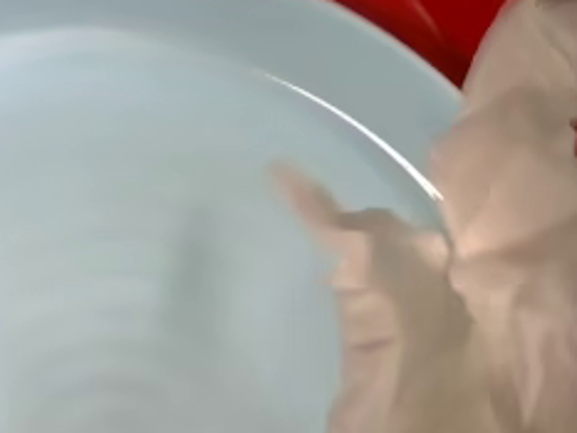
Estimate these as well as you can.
Guess how far the spot at pixel column 18, row 421 is from the lens. Round it. Use a full sentence.
=> The distance between the lens and the spot at pixel column 18, row 421 is 15 centimetres.
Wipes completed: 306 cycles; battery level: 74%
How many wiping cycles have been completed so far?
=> So far, 306 cycles have been completed.
distance from camera to the spot at pixel column 68, row 149? Round it. Use a full sentence.
=> From the lens, the spot at pixel column 68, row 149 is about 16 centimetres away.
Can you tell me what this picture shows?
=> A blurry close-up shows a pale, smooth round dish-like surface with crumpled beige, tissue-like material on the right and something glossy red at the top.
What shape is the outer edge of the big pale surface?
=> Its outer edge is curved, like part of a circle.
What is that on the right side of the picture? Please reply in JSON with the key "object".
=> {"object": "crumpled, beige tissue-like material"}
What's the depth of the crumpled white tissue at pixel column 484, row 426 in this frame? Round it. Use a full sentence.
=> The crumpled white tissue at pixel column 484, row 426 has a depth from the camera of 7 centimetres.
